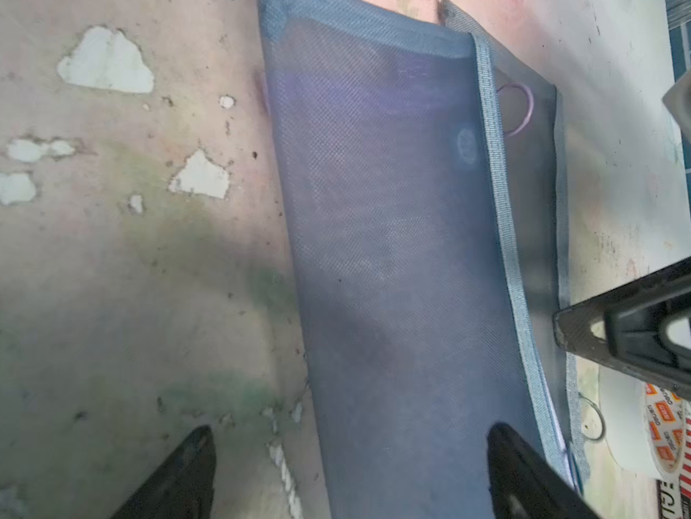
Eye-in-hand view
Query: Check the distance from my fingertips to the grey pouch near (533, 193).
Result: 182 mm
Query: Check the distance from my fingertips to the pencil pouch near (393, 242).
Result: 65 mm
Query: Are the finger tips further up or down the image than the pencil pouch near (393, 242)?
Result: down
